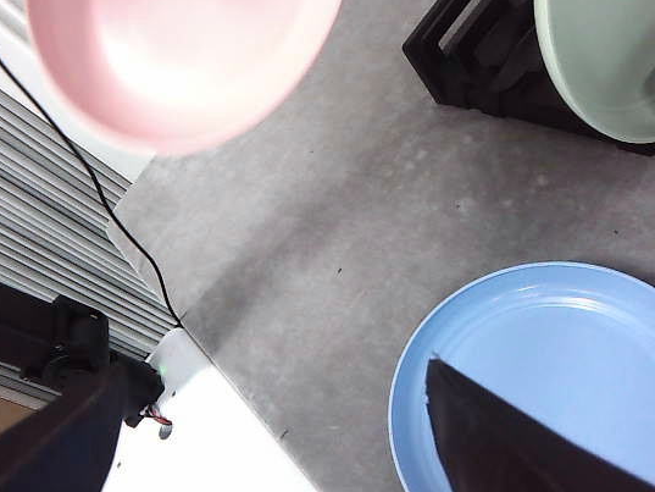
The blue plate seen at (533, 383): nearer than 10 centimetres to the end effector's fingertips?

No

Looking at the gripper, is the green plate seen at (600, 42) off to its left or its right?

Right

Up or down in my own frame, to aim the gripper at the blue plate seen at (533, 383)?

Down

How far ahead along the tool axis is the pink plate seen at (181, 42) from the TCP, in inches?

9.4 inches

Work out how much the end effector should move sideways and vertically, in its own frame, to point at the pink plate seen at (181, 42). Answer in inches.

Left by 2.2 inches; up by 2.7 inches

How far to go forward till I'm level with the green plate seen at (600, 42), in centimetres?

26.4 centimetres

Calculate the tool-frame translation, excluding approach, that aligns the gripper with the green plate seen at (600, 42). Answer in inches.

Right by 8.0 inches; up by 2.6 inches

